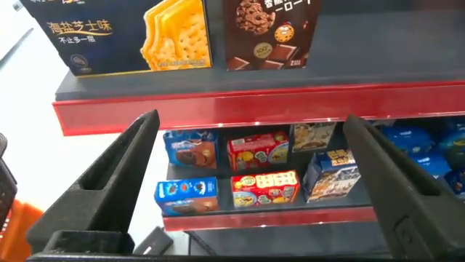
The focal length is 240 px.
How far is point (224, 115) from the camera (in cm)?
28.3
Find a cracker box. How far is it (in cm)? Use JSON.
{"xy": [272, 188], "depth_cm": 54.1}
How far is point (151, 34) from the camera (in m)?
0.248
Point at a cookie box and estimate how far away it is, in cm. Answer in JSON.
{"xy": [186, 196], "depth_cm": 52.7}
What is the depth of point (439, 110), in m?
0.277
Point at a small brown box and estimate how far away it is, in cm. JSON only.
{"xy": [269, 25], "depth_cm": 24.1}
